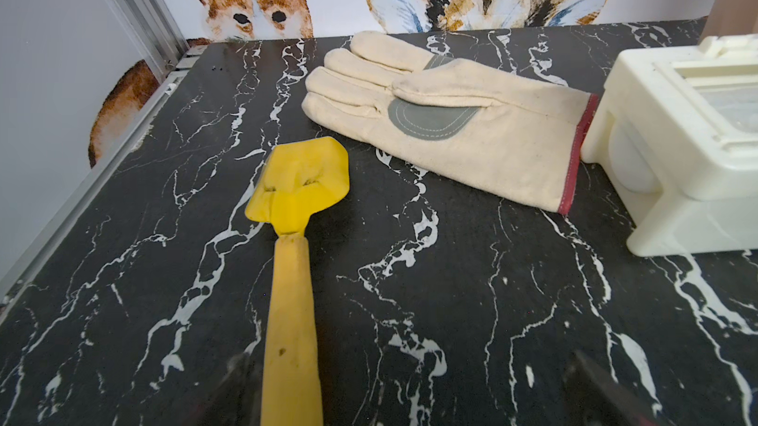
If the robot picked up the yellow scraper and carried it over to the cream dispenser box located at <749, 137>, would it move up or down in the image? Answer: up
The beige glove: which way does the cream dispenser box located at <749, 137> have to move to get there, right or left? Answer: left
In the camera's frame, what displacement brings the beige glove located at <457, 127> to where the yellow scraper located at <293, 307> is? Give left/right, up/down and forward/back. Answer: 92 millimeters to the left, 100 millimeters down and 107 millimeters back
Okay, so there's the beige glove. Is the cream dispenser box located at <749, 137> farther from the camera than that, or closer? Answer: closer
